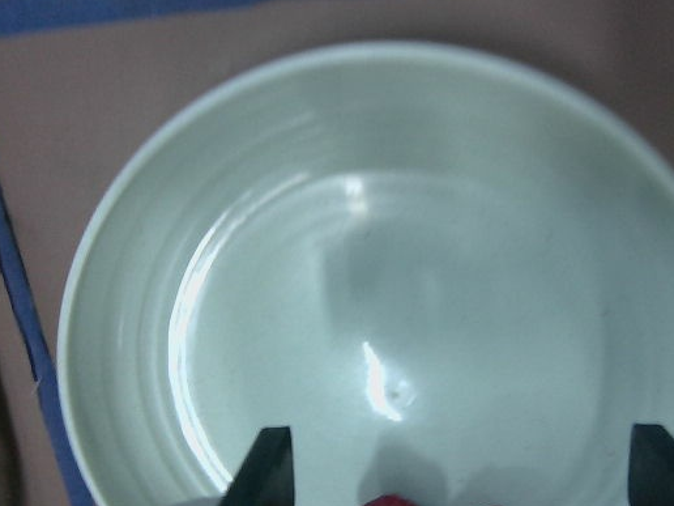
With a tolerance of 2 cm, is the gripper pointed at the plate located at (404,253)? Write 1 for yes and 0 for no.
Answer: 0
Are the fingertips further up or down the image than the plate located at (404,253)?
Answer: down
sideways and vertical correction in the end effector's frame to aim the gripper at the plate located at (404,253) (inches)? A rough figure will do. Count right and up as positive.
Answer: [-1, 2]
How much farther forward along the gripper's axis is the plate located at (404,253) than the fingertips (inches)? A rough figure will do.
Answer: 1
